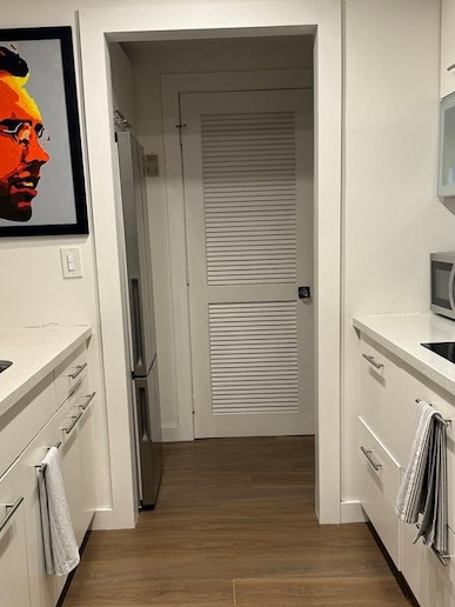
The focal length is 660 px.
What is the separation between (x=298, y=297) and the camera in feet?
13.2

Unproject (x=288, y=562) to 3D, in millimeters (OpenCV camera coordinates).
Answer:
(248, 1052, 2614)

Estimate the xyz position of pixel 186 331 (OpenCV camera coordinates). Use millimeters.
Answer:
(-253, 173, 4040)

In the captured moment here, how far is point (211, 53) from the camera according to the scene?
3.91 m

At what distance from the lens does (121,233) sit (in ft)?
9.65

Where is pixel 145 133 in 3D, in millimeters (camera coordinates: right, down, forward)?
(-483, -989, 3940)

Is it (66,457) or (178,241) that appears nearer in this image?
(66,457)

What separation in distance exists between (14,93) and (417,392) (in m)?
1.97

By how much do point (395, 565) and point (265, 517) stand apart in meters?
0.82

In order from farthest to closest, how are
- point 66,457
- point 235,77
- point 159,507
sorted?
point 235,77 → point 159,507 → point 66,457

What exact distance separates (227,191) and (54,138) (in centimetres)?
139

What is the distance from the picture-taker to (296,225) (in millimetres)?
3982

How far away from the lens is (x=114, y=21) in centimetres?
271

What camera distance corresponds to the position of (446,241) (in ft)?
9.34

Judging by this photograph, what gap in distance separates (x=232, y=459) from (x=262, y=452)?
203 millimetres

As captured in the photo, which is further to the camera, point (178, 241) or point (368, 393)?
point (178, 241)

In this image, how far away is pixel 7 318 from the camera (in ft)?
9.39

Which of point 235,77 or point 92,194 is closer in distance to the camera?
point 92,194

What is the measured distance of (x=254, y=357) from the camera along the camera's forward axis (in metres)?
4.08

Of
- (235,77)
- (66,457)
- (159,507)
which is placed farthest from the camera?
(235,77)

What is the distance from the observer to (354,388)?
2.90 metres

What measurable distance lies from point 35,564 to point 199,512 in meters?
1.30

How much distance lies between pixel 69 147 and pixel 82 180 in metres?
0.14
